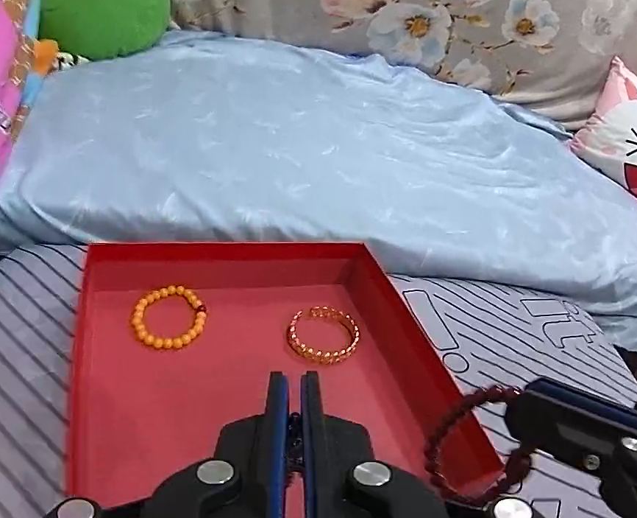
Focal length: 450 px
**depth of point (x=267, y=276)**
About 38.3 cm.

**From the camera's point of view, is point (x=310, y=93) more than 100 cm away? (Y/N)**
N.

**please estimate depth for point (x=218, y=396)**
About 28.9 cm.

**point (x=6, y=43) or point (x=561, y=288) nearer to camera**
Point (x=6, y=43).

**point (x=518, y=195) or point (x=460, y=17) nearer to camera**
Point (x=518, y=195).

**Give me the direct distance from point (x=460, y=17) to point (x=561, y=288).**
About 82.2 cm.

